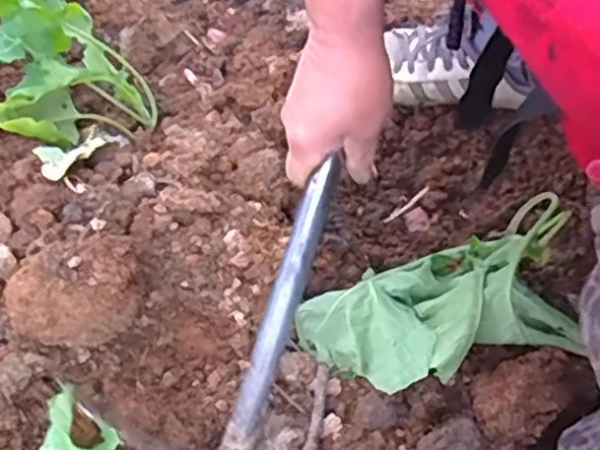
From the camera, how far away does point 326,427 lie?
0.488m

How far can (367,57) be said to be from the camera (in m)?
0.430

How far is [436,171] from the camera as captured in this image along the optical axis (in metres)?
0.683

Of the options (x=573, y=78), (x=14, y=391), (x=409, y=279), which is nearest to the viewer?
(x=573, y=78)

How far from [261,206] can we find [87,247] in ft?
0.469

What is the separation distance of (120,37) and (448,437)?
552 millimetres

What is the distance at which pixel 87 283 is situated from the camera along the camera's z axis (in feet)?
1.548

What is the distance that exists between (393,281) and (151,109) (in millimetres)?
325

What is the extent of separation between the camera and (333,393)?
1.640 feet

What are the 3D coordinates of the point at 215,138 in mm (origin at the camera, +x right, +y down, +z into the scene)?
(-75, -77, 616)

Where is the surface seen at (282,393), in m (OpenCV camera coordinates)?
(-0.013, 0.122, 0.503)

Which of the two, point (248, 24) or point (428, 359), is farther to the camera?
point (248, 24)

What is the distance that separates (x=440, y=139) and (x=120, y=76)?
0.317 meters

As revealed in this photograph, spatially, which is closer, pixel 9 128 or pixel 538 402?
pixel 538 402

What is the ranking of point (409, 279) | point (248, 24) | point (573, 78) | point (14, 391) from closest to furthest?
1. point (573, 78)
2. point (14, 391)
3. point (409, 279)
4. point (248, 24)

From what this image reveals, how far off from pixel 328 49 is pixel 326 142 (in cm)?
6.1

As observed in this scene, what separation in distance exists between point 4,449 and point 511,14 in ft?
1.279

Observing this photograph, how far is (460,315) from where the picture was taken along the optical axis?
486mm

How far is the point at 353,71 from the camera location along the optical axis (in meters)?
0.433

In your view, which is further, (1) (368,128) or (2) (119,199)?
(2) (119,199)

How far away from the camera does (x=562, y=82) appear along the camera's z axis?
0.714 ft

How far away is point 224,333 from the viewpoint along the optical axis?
537mm

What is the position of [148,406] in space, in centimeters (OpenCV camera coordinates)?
(-11.0, 13.1, 50.6)
